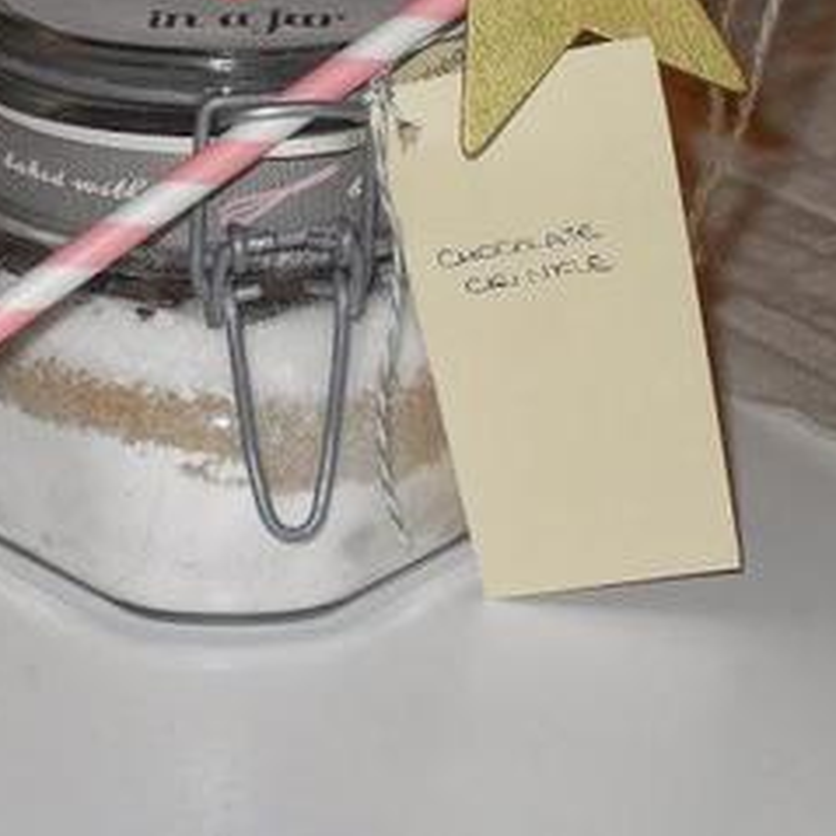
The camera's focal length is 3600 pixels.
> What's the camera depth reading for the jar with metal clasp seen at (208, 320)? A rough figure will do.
approximately 0.62 metres
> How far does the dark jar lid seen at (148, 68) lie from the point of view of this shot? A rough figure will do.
approximately 0.61 metres
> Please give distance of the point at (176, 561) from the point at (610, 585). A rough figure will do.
approximately 0.08 metres
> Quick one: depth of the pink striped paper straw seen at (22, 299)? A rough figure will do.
approximately 0.60 metres
